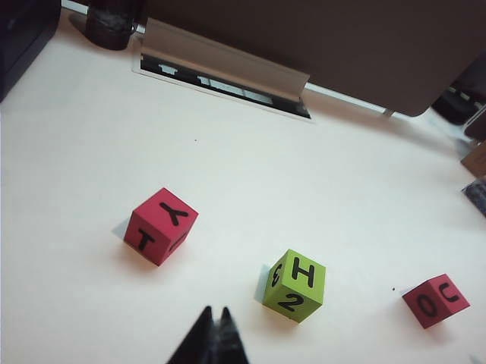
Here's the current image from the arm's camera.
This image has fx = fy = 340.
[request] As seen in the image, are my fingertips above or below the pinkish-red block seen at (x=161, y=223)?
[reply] The fingertips appear below the pinkish-red block seen at (x=161, y=223) in the image.
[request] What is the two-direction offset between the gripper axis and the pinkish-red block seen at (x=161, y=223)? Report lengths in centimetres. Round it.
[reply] The gripper should go 8 centimetres left and 13 centimetres down.
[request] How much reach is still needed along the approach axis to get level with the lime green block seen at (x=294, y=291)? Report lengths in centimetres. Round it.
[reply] Close to 20 centimetres.
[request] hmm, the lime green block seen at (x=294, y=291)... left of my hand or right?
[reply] Should be right.
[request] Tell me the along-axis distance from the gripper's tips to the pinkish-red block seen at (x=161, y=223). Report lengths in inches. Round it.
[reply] About 9 inches along the axis.
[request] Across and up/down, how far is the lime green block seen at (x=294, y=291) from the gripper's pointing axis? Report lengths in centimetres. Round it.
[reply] To center the lime green block seen at (x=294, y=291) on the tool axis, the gripper moves 5 centimetres right and 20 centimetres down.
